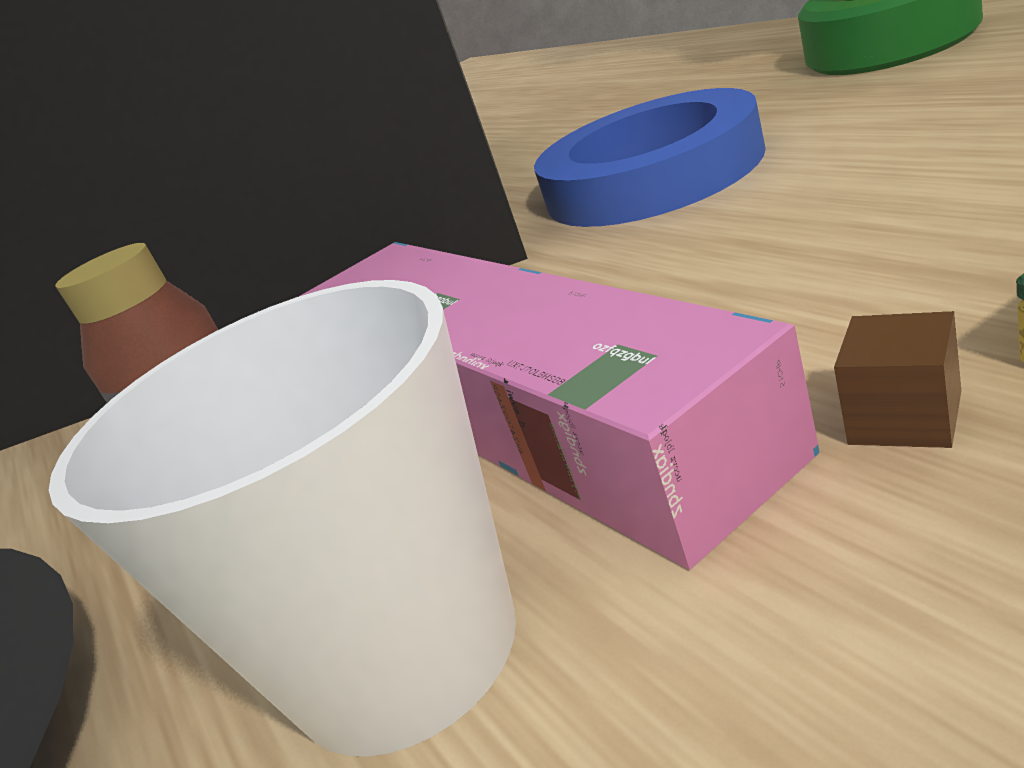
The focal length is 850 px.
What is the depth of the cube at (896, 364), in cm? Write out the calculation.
Actual size ≈ 3.3 cm
Edges: (894, 314), (901, 445)
Apparent size = √((901 - 894)² + (445 - 314)²) = 131 px
Depth = focal length × actual size / apparent size = 850 × 3.3 / 131 = 21.4 cm
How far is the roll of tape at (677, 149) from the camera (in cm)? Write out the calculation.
Actual size ≈ 10.7 cm
Edges: (543, 194), (760, 122)
Apparent size = √((760 - 543)² + (194 - 122)²) = 229 px
Depth = focal length × actual size / apparent size = 850 × 10.7 / 229 = 39.7 cm
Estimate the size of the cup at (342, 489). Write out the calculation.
Actual size ≈ 10.1 cm
Edges: (186, 347), (512, 643)
Apparent size = √((512 - 186)² + (643 - 347)²) = 440 px
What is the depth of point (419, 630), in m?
0.164
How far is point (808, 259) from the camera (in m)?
0.303
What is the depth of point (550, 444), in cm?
21.7
